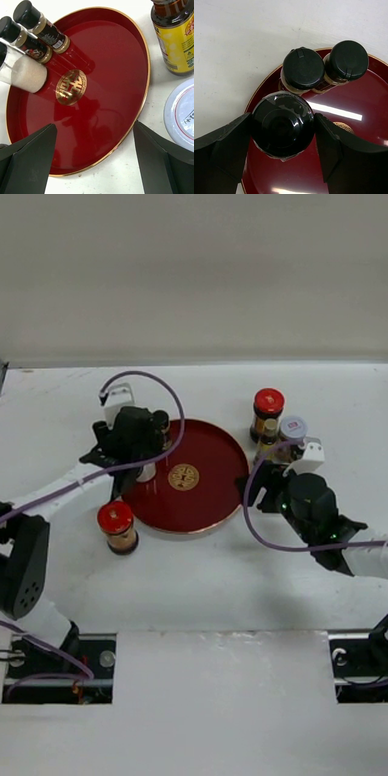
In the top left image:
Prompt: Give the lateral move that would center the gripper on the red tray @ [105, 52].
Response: 0.014 m right

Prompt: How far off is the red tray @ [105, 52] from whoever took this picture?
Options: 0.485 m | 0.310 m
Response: 0.310 m

